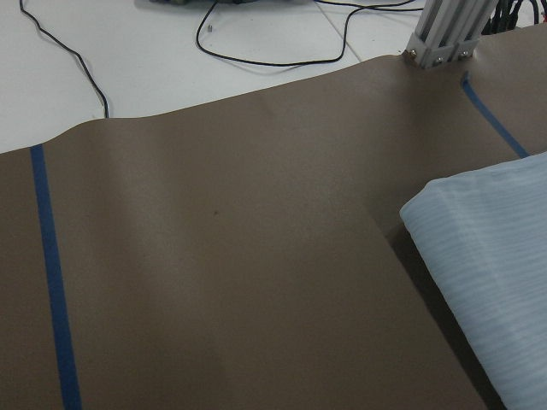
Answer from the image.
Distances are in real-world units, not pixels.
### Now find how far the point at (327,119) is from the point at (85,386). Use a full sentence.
The vector from the point at (85,386) to the point at (327,119) has a length of 0.283 m.

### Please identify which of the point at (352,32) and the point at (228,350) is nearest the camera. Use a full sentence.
Between the point at (352,32) and the point at (228,350), the one closer to the camera is the point at (228,350).

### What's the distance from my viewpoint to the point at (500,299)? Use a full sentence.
The point at (500,299) is at a depth of 0.266 m.

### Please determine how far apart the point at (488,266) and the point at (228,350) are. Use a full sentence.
Going straight from the point at (488,266) to the point at (228,350) covers 0.187 m.

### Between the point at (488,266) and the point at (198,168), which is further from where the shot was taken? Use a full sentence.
Ranking the point at (198,168) and the point at (488,266) by depth, the farther comes out as the point at (198,168).

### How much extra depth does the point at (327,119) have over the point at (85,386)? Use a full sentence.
The depth gap between the point at (85,386) and the farther point at (327,119) is 0.128 m.

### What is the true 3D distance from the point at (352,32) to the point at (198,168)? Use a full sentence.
The real-world distance between the point at (352,32) and the point at (198,168) is approximately 0.412 m.

